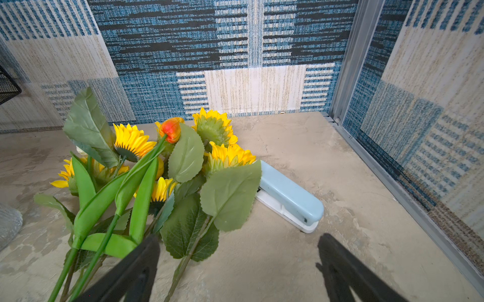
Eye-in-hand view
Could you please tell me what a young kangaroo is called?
A joey
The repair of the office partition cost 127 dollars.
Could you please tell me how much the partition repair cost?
The partition repair cost 127 dollars.
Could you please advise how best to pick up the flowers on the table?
Gently, by the stems
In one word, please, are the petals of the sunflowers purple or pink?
Yellow
Depth estimate for the pale blue stapler seen at column 291, row 198, please. Roughly is fine.
8 inches.
Is the pale blue stapler seen at column 291, row 198 more than 4 inches in width? True or false?
False.
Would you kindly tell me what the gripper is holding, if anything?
The gripper isn't holding anything.
